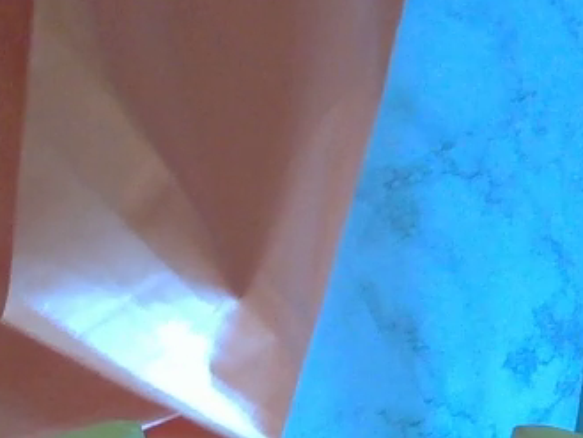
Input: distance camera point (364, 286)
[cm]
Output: about 35.4 cm
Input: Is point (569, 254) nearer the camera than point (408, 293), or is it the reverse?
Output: point (408, 293)
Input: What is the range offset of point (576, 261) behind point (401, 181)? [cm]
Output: about 20.9 cm
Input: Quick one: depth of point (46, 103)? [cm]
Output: about 20.8 cm
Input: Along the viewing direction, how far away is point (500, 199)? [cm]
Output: about 45.7 cm
